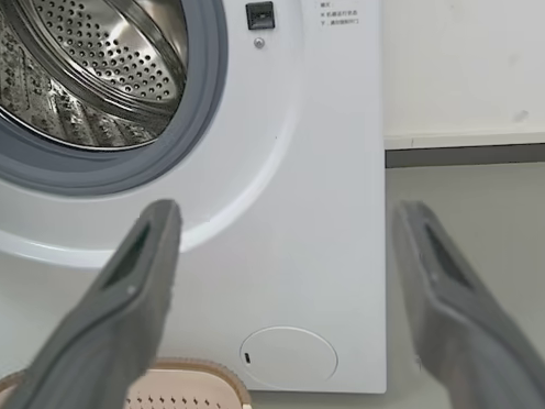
Measured in 3D, the distance from the spot at (264, 378) to the spot at (135, 39) is 55 centimetres.
The spot at (363, 301) sits 58 centimetres from the camera.
The spot at (512, 165) is farther from the camera than the spot at (135, 39) by 25 centimetres.
The depth of the spot at (125, 13) is 83 centimetres.
The range from the camera to the spot at (171, 67) is 86 centimetres.
